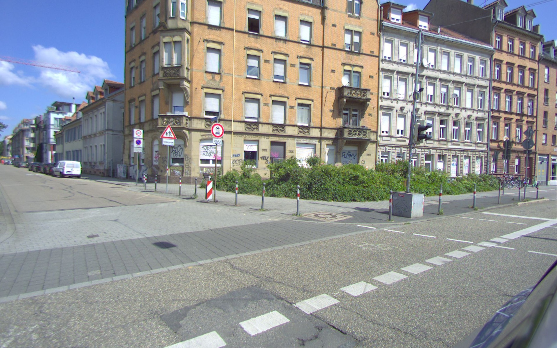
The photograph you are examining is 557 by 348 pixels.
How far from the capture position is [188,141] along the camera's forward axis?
70.7 ft

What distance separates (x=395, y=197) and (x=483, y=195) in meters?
11.4

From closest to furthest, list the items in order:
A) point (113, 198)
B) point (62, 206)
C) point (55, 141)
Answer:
point (62, 206) < point (113, 198) < point (55, 141)

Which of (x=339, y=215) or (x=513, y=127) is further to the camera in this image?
(x=513, y=127)

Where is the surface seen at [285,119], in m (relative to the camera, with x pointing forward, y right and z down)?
(24.14, 0.93, -4.10)

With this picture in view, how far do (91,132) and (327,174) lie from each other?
33746 millimetres

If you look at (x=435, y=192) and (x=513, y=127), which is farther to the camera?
(x=513, y=127)

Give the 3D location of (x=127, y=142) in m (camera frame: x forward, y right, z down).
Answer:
(27.15, -13.88, -2.59)

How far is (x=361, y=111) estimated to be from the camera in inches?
1041

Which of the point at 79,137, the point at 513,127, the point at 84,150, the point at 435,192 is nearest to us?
the point at 435,192

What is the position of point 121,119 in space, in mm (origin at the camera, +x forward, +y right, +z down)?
(32332, -17263, -5533)

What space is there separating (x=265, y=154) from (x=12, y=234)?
18121 millimetres

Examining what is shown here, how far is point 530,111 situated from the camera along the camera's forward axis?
34.8 meters

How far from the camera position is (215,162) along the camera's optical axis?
884 inches

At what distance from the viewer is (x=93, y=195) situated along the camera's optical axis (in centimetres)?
1384

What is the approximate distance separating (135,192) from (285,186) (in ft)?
29.4

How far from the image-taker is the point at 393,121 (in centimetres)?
2783

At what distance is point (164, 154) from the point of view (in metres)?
22.0

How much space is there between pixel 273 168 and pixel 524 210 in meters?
11.5

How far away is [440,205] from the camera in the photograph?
1231cm

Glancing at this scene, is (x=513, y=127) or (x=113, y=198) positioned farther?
(x=513, y=127)

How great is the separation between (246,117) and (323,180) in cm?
1177

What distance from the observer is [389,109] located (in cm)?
2762
